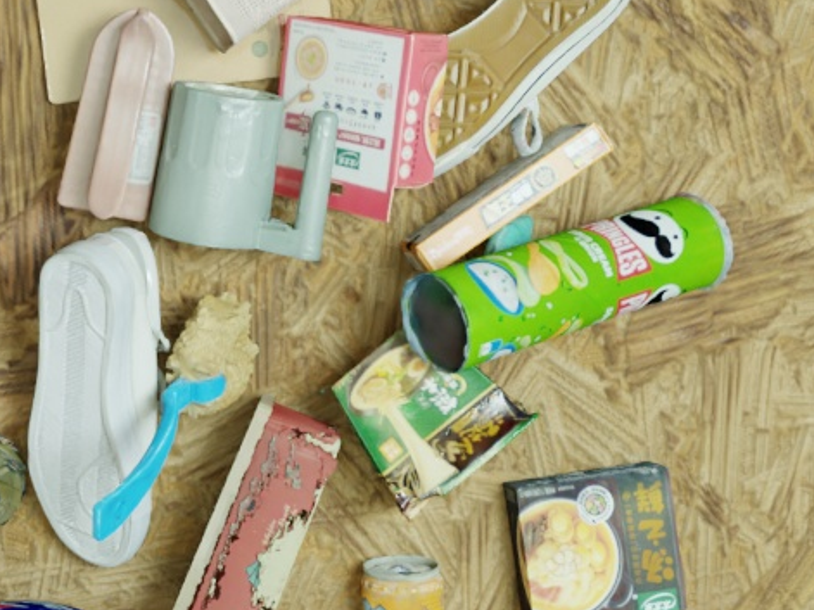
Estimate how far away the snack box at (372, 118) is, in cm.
108.6
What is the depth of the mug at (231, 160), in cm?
108.3
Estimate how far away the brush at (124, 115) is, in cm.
109.0
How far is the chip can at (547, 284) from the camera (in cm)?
107.8
